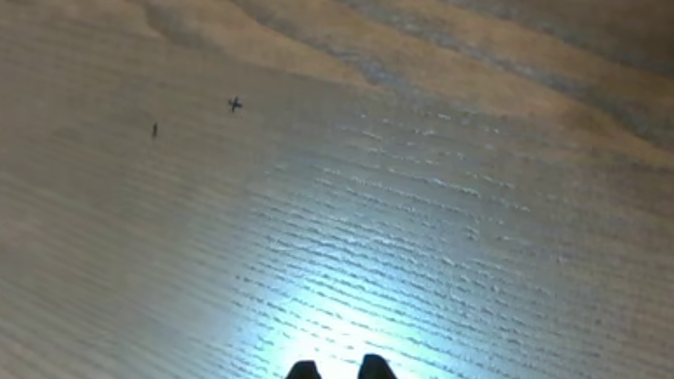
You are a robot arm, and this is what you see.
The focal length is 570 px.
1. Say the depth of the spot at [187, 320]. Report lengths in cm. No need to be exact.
Roughly 23 centimetres.
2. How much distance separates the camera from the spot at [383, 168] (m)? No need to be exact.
Roughly 0.20 metres.
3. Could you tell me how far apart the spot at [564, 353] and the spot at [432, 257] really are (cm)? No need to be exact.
Roughly 5 centimetres.
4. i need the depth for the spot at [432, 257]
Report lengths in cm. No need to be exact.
Roughly 20 centimetres.
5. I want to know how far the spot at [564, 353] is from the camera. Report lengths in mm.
Roughly 187 millimetres.
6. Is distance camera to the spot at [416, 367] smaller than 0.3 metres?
Yes.
